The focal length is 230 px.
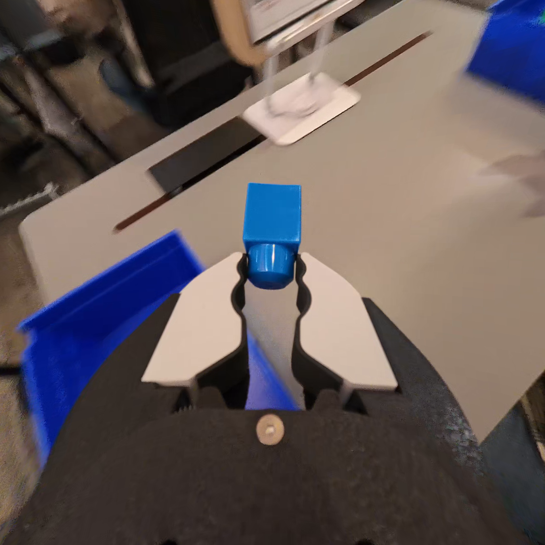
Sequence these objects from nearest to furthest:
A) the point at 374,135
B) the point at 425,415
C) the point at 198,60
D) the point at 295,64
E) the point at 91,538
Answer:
the point at 91,538 < the point at 425,415 < the point at 374,135 < the point at 295,64 < the point at 198,60

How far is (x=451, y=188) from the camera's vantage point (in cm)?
40.0

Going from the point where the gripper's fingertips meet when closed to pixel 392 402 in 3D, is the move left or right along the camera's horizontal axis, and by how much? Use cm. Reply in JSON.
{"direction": "right", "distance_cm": 3.2}

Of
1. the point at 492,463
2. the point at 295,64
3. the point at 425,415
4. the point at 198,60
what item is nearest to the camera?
the point at 425,415

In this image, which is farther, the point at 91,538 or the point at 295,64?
the point at 295,64

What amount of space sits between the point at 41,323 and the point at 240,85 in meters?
1.314

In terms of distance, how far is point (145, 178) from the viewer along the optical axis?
0.488m

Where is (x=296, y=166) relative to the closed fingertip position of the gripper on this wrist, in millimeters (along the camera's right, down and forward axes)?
(49, -204, 315)

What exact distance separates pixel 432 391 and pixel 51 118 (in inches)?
68.68

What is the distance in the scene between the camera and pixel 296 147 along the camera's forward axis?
47.9 cm

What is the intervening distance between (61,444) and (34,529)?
0.044ft

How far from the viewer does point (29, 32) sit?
2.210ft

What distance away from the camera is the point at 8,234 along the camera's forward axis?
148.7 cm

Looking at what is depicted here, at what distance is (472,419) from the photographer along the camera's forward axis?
0.270m

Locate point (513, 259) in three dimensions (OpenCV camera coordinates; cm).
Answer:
(35.7, -2.0, 34.0)

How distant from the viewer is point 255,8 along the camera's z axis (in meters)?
0.316

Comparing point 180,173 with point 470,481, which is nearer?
point 470,481

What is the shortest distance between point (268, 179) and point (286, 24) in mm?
223

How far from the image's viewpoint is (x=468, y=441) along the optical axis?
5.2 cm

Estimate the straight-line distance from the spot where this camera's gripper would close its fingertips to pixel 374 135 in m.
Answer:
0.474

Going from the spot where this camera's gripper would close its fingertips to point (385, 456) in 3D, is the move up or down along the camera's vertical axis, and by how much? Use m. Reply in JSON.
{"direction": "down", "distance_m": 0.047}

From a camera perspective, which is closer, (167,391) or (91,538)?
(91,538)

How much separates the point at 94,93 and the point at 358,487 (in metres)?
3.033

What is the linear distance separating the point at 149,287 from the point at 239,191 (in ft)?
0.793

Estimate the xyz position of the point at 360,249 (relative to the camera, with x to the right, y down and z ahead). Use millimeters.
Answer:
(143, -38, 373)

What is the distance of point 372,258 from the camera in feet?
1.193

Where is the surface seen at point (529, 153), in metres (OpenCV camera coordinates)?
(0.463, -0.214, 0.412)
